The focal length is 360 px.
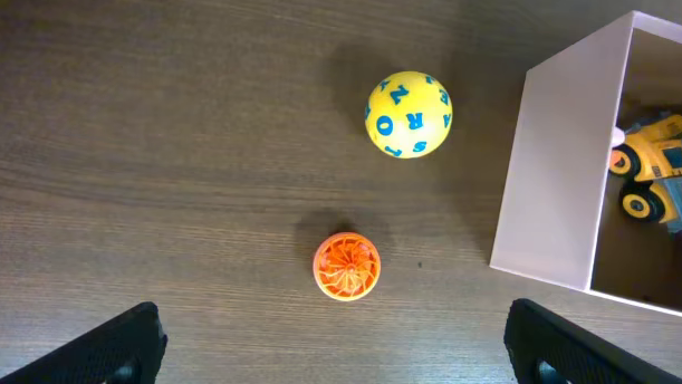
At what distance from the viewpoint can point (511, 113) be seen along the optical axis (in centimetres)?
33.5

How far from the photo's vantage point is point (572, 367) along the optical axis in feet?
0.232

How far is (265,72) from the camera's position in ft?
0.991

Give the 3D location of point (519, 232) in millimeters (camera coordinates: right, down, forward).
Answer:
(147, 33, 298)

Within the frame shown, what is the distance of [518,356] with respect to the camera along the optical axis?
91 millimetres

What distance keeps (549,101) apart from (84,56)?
377mm

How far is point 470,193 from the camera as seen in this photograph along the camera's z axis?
323 mm

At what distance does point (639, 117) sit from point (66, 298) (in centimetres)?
52.4

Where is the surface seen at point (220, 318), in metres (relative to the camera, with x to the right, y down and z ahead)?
(-0.095, 0.100, 0.284)

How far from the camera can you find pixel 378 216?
0.309 meters

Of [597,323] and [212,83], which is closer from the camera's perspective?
[212,83]

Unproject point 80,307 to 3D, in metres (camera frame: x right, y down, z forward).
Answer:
(-0.196, 0.087, 0.268)

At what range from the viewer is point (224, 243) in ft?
0.945

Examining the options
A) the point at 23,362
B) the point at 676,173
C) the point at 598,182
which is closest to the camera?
the point at 598,182

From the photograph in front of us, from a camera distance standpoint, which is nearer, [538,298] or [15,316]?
[15,316]

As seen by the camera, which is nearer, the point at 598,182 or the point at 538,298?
the point at 598,182

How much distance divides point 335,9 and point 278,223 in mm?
192

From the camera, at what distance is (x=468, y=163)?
0.325 metres

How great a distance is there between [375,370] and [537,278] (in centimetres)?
14.8

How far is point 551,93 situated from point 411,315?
22.0 cm

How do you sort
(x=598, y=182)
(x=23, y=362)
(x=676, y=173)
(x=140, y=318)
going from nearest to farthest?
(x=140, y=318)
(x=598, y=182)
(x=23, y=362)
(x=676, y=173)

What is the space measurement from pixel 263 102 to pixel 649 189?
0.342 meters

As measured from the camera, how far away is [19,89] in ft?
0.892
